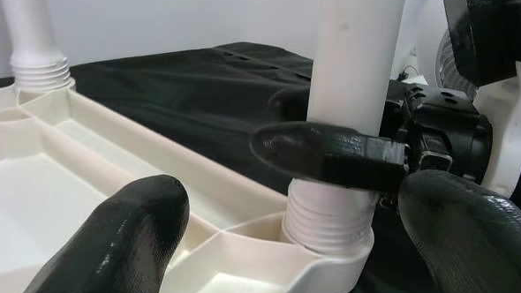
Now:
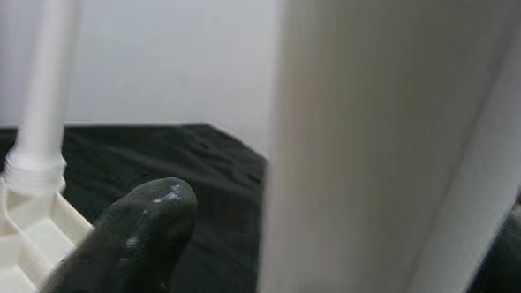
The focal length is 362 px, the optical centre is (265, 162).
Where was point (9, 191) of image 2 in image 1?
[20, 92]
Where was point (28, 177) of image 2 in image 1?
[35, 76]
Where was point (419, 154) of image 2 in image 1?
out of view
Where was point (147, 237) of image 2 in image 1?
on the gripper
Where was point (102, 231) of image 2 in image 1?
on the gripper
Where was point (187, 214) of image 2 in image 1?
on the gripper
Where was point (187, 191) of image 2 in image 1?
on the gripper
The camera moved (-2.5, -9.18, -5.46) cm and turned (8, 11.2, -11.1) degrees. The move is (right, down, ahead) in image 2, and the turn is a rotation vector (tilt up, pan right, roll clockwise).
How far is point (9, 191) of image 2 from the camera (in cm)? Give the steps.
Match in image 1: (20, 92)
Lens distortion: small
With the camera's turn undone = (20, 92) rotated by (-8, -11.2, 11.1) degrees = (-73, 77)
Disparity in y = 77 - 191 = -114 px
Pixels from centre = 77 - 162 = -85 px
Depth = (focal length * move down - pixels from centre * move ahead) / disparity = (362 * (-9.18) - (-85) * (-5.46)) / (-114) = (-3323.16 - 464.1) / (-114) = -3787.26 / (-114) = 33.2 cm
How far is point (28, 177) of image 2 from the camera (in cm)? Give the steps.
Match in image 1: (35, 76)
Lens distortion: small
With the camera's turn undone = (35, 76) rotated by (-8, -11.2, 11.1) degrees = (-49, 64)
Disparity in y = 64 - 177 = -113 px
Pixels from centre = 64 - 162 = -98 px
Depth = (focal length * move down - pixels from centre * move ahead) / disparity = (362 * (-9.18) - (-98) * (-5.46)) / (-113) = (-3323.16 - 535.08) / (-113) = -3858.24 / (-113) = 34.1 cm
